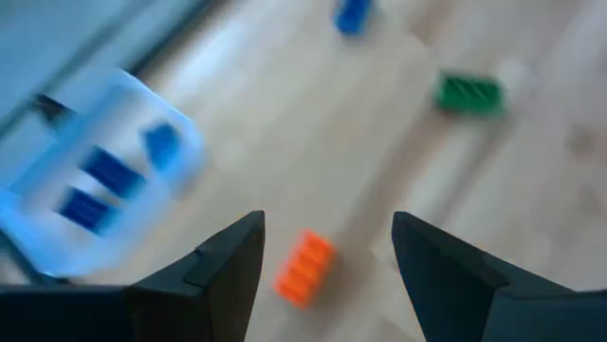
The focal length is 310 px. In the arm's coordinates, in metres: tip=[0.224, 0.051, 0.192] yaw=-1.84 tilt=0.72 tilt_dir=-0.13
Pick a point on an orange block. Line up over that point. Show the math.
Orange block: pixel (305, 268)
Going straight down, the gripper lands at: (341, 267)
Error right in the image ≈ -0.034 m
Error up in the image ≈ -0.001 m
Image right, in the arm's axes = (cos(yaw), sin(yaw)) = (cos(-1.84), sin(-1.84)) = (-0.266, -0.964)
Image up, in the arm's axes = (-sin(yaw), cos(yaw)) = (0.964, -0.266)
Move = error right × image right + error up × image up = -0.034 × (-0.266, -0.964) + (-0.001) × (0.964, -0.266) = (0.008, 0.033) m
New position = tip + move = (0.224, 0.051) + (0.008, 0.033) = (0.232, 0.084) m
Length of the move = √(0.008² + 0.033²) = 0.034 m
Already lined up (within 0.02 m)? 0.034 ≥ 0.02, so no
